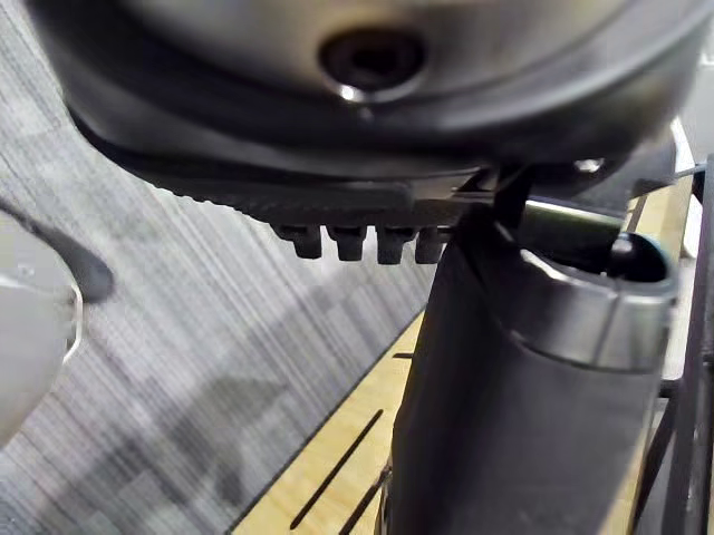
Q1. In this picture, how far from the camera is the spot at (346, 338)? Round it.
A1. That's 29 in.

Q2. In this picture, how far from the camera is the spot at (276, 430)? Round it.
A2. That's 25 in.

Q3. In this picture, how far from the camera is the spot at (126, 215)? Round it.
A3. That's 20 in.

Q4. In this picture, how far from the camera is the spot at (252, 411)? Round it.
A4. That's 24 in.

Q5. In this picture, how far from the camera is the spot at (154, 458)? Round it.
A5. That's 20 in.

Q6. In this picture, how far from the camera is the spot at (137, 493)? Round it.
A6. That's 20 in.

